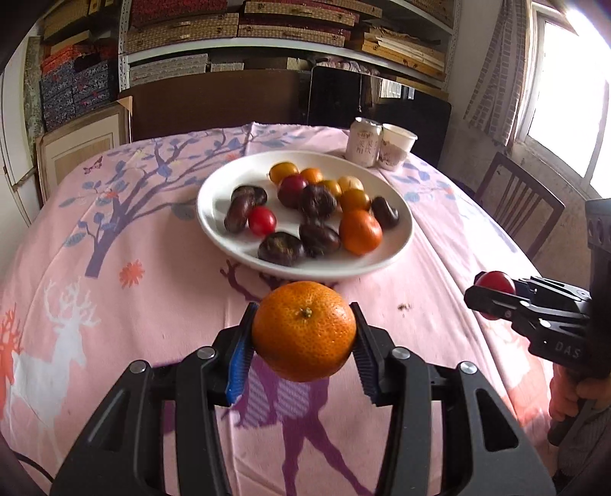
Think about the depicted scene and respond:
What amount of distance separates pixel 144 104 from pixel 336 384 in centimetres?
123.8

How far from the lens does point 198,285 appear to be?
0.20 m

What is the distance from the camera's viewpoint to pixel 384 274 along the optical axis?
0.782 ft

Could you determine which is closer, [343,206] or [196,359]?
[196,359]

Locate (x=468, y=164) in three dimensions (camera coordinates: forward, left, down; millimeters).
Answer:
(1184, -1092, -572)

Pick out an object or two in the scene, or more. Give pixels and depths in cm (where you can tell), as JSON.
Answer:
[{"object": "orange mandarin", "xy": [304, 330], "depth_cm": 8.5}, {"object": "wooden chair", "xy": [519, 202]}, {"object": "white oval plate", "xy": [214, 224]}]

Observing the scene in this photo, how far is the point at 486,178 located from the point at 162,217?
39.20 inches

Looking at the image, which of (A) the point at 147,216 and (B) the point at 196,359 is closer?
(B) the point at 196,359

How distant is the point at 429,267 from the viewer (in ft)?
0.83

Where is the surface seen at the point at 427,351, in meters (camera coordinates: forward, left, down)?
(0.177, -0.112, 0.091)

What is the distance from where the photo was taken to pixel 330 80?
88.5 centimetres

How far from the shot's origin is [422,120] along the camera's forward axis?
1123mm

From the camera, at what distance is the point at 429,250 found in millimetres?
274

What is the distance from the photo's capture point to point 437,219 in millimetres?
325

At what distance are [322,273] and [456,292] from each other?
0.17 meters

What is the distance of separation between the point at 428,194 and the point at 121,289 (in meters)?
0.47

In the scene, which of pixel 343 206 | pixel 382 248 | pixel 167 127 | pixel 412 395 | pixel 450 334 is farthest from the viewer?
pixel 167 127

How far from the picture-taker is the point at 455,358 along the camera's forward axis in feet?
0.56
